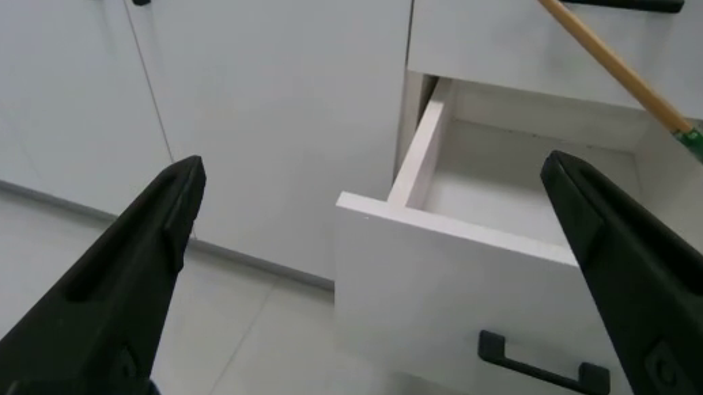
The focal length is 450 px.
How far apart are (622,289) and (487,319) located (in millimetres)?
290

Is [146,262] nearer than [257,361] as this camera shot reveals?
Yes

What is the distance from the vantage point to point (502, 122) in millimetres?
708

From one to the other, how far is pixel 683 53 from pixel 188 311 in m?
0.807

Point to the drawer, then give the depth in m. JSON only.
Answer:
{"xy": [457, 258], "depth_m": 0.340}

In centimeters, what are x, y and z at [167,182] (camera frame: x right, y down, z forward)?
(-4.7, -0.4, 11.2)

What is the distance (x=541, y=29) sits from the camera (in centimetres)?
43.8

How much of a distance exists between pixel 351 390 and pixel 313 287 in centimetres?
20.6

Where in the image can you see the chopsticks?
[605,61]

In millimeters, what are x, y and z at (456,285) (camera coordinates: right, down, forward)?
(82, 70, 357)

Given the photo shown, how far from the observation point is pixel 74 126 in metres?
0.743

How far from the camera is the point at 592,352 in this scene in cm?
35.2

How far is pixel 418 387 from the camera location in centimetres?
73.2

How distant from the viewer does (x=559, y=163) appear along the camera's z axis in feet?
0.409

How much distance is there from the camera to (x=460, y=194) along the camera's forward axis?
1.992 feet

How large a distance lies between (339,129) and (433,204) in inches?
6.20

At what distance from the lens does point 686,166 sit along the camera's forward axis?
516 millimetres

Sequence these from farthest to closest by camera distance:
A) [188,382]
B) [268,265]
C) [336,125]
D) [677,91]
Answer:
[268,265]
[188,382]
[336,125]
[677,91]

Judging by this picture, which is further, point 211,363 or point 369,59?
point 211,363
